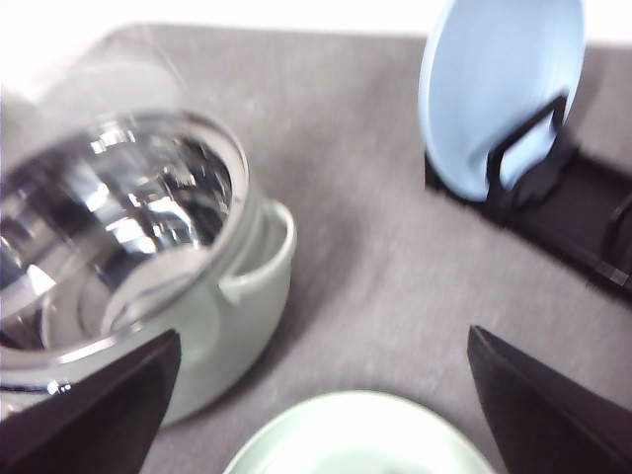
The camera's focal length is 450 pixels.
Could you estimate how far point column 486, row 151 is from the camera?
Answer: 41.8 cm
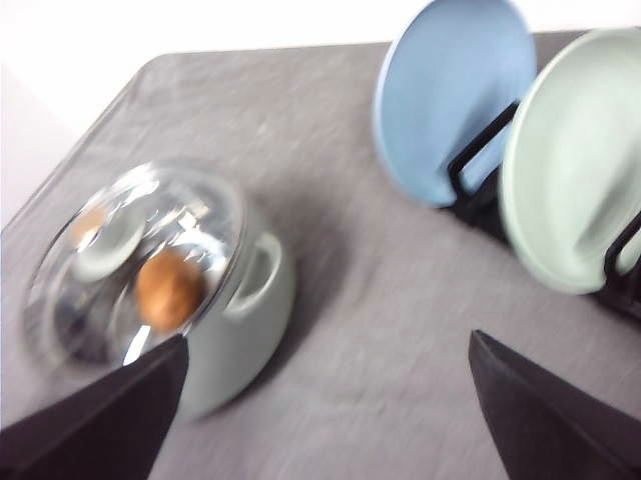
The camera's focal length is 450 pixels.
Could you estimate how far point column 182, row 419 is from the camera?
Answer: 43.3 cm
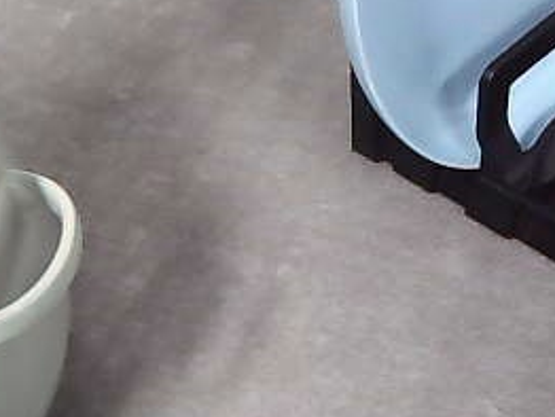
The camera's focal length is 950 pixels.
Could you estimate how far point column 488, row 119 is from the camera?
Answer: 42.1 cm
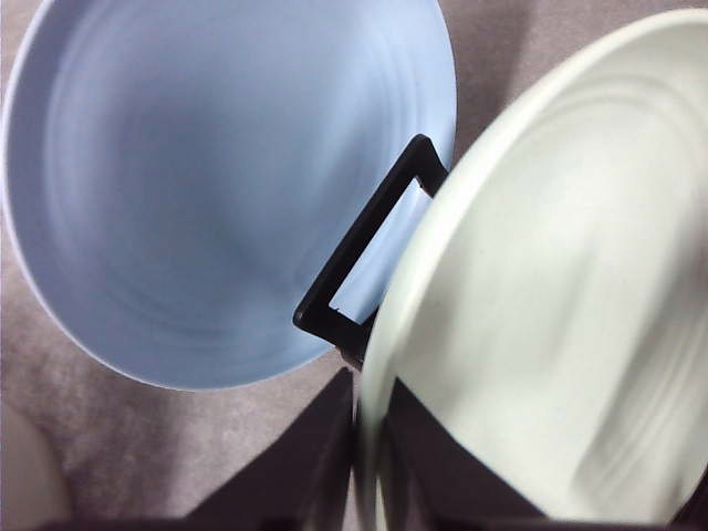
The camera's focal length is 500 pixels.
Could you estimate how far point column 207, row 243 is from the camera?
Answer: 21.9 cm
